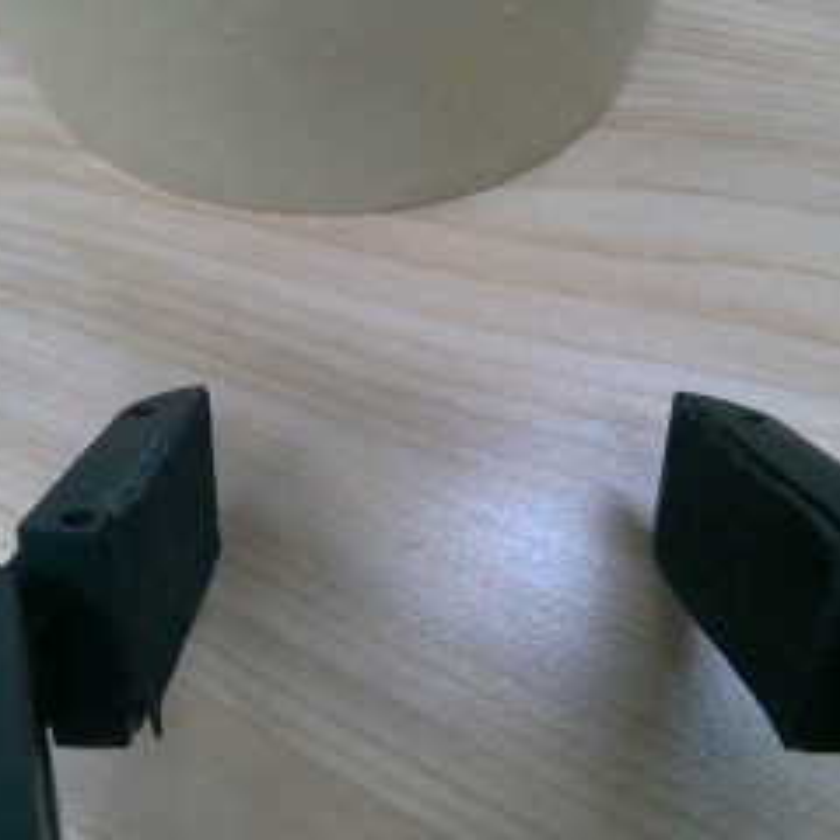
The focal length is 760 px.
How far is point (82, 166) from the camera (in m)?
0.141
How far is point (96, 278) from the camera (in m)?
0.128
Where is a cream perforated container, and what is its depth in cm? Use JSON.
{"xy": [299, 106], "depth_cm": 11.6}
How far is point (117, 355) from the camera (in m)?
0.121
